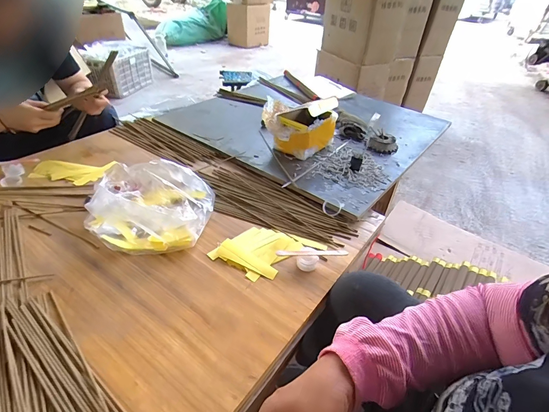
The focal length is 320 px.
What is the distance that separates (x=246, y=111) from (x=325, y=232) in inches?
22.83

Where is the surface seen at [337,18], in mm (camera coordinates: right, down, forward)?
(387, -1150, 1942)

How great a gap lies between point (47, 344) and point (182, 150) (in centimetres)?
53.3

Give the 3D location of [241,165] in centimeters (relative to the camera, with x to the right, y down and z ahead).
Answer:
(-8.2, -9.9, 77.6)

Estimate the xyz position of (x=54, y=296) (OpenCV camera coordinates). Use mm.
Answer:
(-324, 133, 466)

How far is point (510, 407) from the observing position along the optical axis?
20.9 cm

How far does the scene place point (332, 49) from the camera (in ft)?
6.301

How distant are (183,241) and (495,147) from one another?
2115mm

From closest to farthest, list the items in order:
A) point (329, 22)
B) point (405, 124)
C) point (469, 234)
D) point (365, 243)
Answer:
point (365, 243), point (405, 124), point (469, 234), point (329, 22)

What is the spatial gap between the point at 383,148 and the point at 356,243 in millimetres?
362

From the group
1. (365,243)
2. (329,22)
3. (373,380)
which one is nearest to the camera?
(373,380)

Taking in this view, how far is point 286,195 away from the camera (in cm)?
69.1

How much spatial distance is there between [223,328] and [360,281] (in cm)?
21.9

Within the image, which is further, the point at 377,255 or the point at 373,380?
the point at 377,255

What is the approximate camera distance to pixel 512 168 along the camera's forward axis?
68.01 inches

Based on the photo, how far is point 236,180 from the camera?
732 mm

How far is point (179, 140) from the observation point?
0.860 metres

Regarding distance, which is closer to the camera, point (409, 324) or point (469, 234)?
point (409, 324)

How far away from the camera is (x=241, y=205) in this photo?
2.173 ft

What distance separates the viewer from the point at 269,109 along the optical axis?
829 mm

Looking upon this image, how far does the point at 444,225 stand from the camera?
51.14 inches

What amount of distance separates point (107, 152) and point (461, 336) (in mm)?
819
